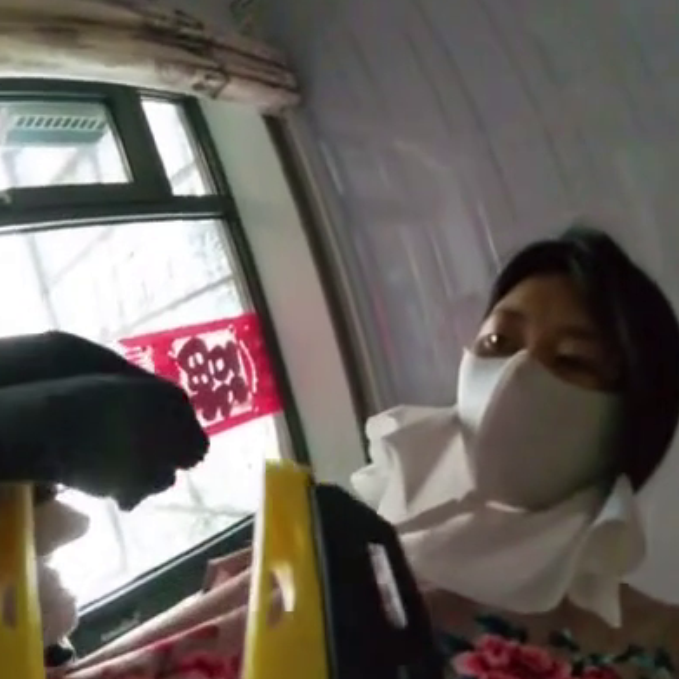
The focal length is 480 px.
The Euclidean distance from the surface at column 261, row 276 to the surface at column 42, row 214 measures 3 ft.
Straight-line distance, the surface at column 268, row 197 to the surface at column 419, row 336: 3 ft.
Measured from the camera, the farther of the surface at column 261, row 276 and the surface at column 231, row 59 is the surface at column 261, row 276.
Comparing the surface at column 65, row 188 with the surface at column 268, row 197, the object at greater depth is the surface at column 268, row 197.
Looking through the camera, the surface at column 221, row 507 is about 6 ft away.
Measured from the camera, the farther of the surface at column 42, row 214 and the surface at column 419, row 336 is the surface at column 419, row 336.
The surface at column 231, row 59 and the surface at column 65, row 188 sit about 3 ft from each other.
